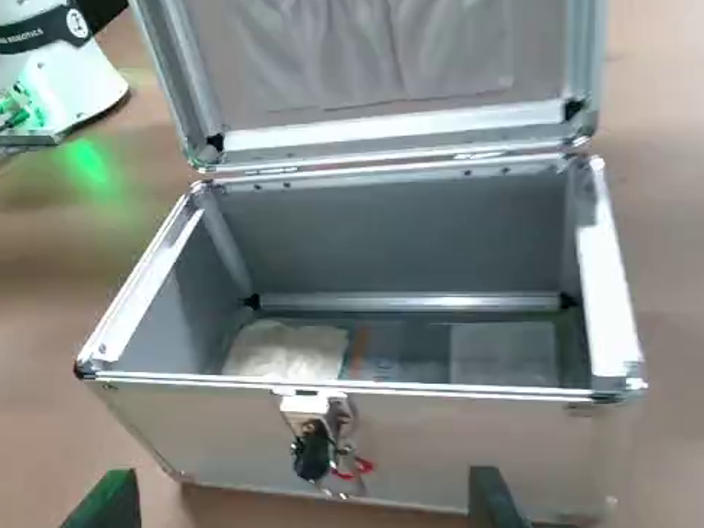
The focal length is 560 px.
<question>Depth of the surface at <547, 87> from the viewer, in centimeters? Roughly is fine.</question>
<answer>About 32 centimeters</answer>
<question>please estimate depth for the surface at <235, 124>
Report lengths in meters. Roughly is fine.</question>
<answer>About 0.38 meters</answer>
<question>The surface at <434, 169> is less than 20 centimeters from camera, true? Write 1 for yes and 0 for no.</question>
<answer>0</answer>
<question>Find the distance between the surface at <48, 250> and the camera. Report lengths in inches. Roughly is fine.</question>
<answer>About 22 inches</answer>
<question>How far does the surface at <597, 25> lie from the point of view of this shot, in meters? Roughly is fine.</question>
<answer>About 0.28 meters</answer>
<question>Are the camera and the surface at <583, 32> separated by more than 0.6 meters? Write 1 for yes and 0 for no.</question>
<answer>0</answer>
